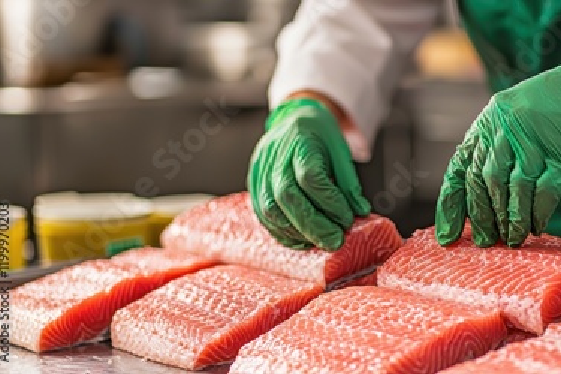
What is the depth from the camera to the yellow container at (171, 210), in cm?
315.4
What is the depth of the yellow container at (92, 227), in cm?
301.8
